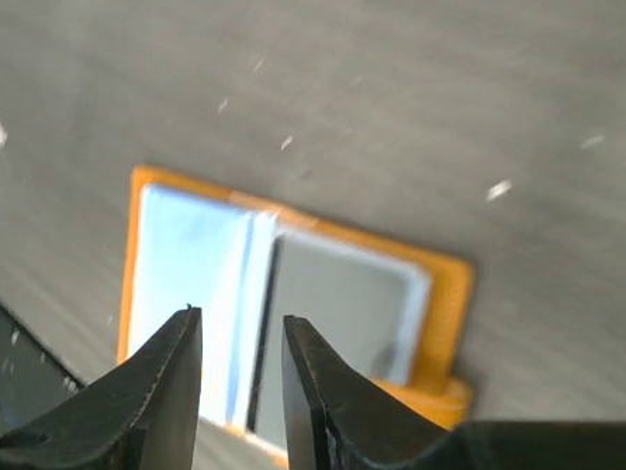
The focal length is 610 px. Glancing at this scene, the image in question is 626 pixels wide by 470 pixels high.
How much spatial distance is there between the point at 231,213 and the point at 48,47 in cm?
14.7

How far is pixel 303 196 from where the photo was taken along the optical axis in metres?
0.233

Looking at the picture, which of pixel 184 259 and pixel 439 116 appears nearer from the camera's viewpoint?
pixel 439 116

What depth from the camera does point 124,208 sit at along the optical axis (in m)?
0.286

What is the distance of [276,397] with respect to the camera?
0.789 feet

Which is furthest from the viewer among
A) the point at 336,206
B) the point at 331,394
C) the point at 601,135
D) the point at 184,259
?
the point at 184,259

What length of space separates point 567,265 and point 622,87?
51mm

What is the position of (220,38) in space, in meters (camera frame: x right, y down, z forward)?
(-0.038, -0.079, 0.244)

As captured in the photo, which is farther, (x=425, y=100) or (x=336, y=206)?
(x=336, y=206)

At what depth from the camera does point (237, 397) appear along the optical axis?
25.1 centimetres

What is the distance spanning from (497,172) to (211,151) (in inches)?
4.55

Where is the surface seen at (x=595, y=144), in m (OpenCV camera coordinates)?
(0.079, -0.025, 0.181)

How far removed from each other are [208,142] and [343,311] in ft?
0.304

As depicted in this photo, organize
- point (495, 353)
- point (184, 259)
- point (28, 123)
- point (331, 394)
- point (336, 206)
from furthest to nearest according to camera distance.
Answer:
point (28, 123), point (184, 259), point (336, 206), point (495, 353), point (331, 394)

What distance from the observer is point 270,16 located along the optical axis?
0.231 metres

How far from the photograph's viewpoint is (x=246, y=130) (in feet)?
0.796

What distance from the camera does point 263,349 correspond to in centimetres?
24.0

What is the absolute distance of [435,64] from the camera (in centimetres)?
20.2

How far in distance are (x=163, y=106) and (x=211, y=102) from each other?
2.8cm

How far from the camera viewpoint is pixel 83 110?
0.961 feet

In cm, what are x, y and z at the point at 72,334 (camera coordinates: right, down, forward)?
(-13.3, 5.5, 32.1)

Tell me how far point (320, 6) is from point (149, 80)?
89 millimetres
